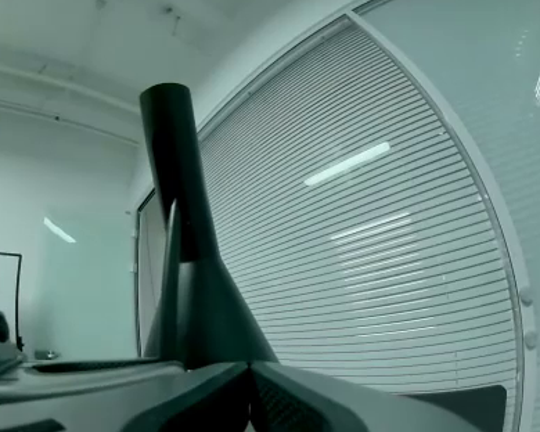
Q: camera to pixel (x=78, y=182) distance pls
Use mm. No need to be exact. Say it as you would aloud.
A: One thousand six hundred forty-three millimetres
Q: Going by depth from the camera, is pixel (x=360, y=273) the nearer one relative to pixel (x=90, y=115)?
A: Yes
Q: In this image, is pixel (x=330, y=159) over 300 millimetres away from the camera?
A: Yes
